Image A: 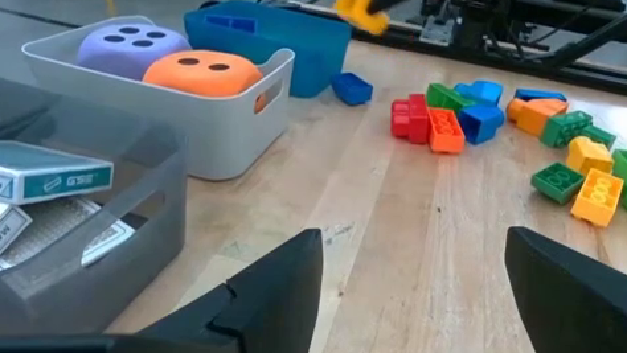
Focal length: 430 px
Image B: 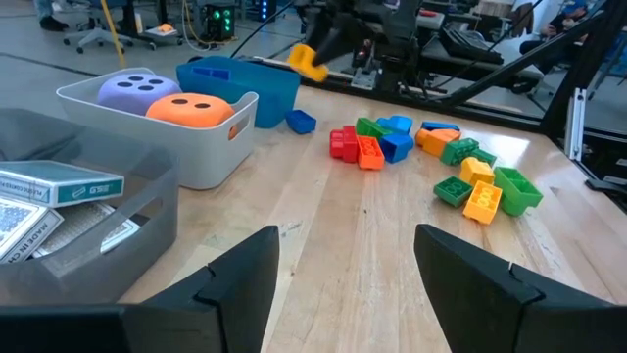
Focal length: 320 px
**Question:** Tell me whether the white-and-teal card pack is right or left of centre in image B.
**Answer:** left

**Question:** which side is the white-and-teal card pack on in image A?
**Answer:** left

